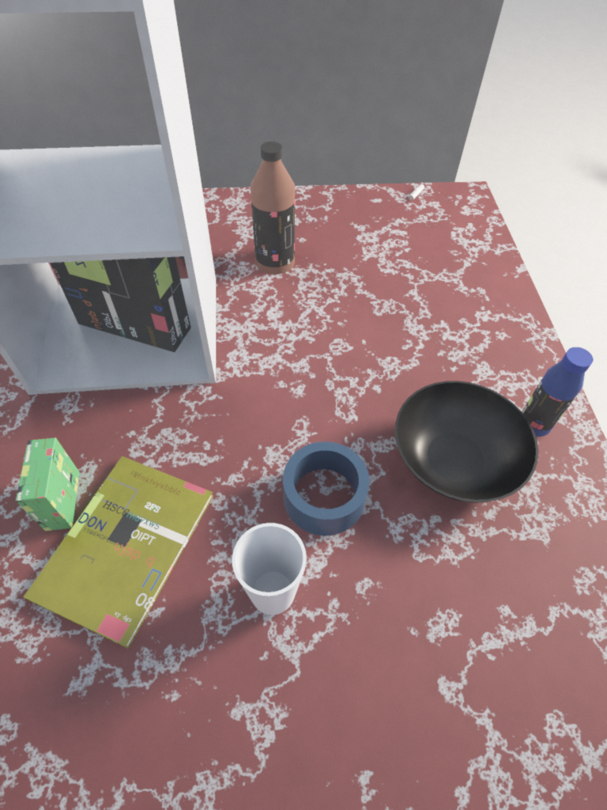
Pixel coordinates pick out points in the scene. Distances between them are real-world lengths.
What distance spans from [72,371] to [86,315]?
88 mm

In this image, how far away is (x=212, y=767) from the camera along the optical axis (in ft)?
1.63

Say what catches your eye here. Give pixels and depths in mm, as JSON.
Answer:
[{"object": "book", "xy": [121, 550], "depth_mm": 603}]

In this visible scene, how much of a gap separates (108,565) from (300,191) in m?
0.76

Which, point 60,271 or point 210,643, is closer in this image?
point 210,643

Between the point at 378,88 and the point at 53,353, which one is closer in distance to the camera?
the point at 53,353

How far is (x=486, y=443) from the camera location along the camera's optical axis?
0.70 meters

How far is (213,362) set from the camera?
734mm

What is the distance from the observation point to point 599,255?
2.04m

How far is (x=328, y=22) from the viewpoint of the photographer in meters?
0.98

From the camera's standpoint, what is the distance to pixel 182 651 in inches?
21.79

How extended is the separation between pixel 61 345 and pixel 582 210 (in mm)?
2197

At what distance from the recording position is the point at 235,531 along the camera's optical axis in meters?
0.63

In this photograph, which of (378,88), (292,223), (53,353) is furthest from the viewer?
(378,88)

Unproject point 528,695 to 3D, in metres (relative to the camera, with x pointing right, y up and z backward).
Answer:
(0.226, -0.292, -0.535)

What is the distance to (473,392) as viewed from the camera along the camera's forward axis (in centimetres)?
70.0

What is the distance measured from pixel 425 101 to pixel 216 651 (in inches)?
43.33

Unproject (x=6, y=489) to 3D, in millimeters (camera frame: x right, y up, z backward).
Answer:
(-365, -104, -656)
